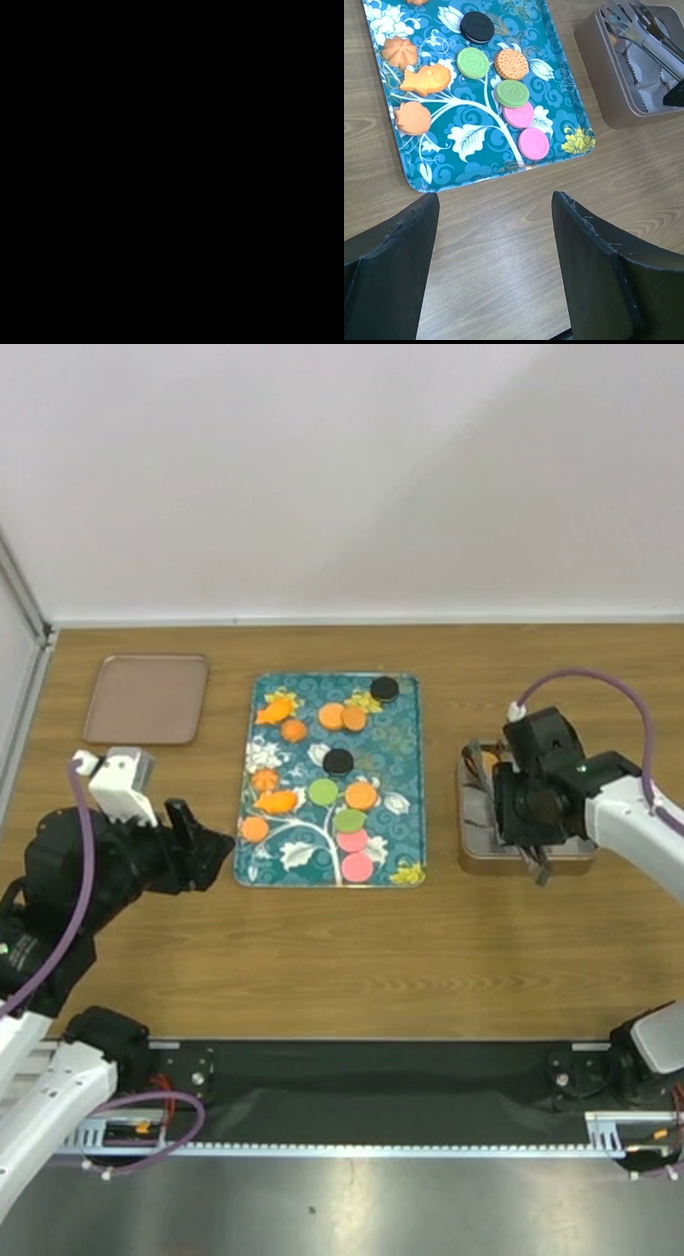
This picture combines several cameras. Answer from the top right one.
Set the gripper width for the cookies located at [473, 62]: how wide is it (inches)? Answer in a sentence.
The real-world width of the cookies located at [473, 62] is close to 2in.
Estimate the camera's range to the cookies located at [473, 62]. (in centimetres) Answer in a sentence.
Along the camera's viewing axis, the cookies located at [473, 62] is 40cm out.
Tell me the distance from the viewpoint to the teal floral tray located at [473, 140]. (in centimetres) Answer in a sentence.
From the viewpoint of this photo, the teal floral tray located at [473, 140] is 38cm away.
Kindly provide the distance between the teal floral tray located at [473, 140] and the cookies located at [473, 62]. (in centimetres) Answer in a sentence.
The distance of the teal floral tray located at [473, 140] from the cookies located at [473, 62] is about 11cm.
